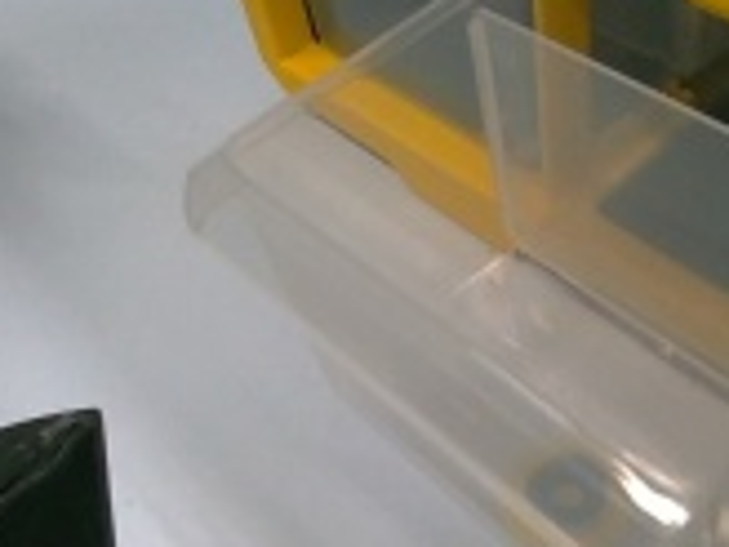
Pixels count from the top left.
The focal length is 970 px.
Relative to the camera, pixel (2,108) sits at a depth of 0.413 metres.
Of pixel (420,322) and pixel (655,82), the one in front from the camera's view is pixel (420,322).
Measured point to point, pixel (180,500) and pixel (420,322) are 0.136 metres apart.
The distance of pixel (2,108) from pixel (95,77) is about 0.038 metres.
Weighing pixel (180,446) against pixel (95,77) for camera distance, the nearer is pixel (180,446).
